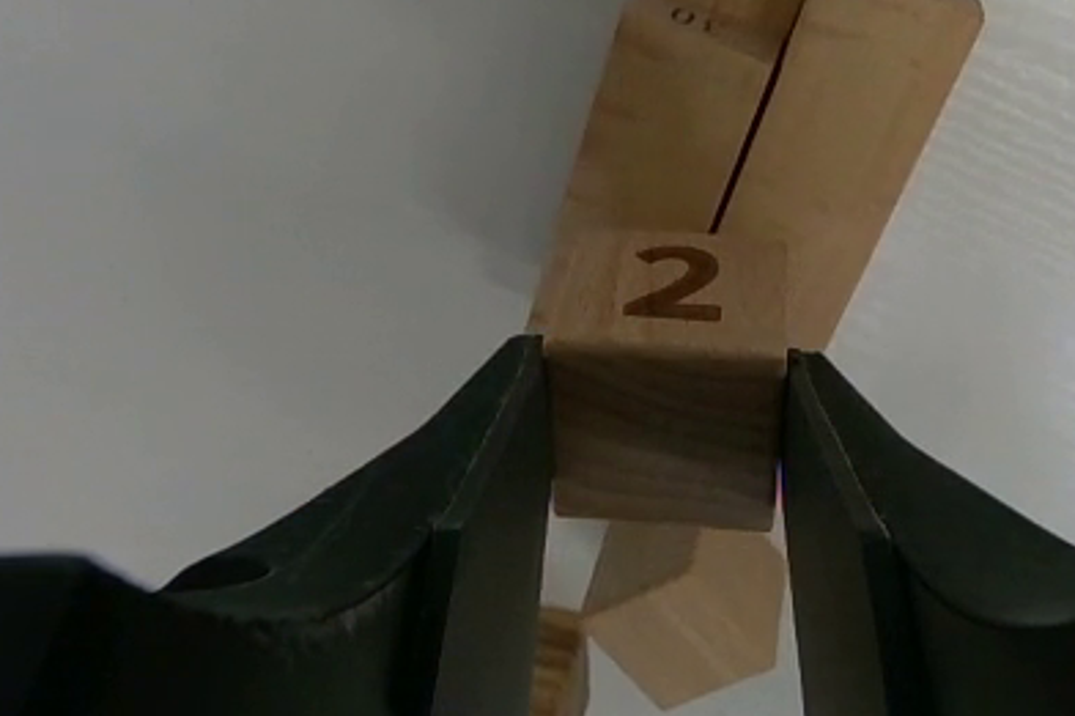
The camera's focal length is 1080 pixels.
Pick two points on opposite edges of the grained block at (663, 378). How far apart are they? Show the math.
Actual size ≈ 3.9 cm
Endpoints: (652, 519), (675, 235)
Apparent size = √((675 - 652)² + (519 - 235)²) = 285 px
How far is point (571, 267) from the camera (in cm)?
14.7
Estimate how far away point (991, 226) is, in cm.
19.6
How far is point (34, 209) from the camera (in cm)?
23.2
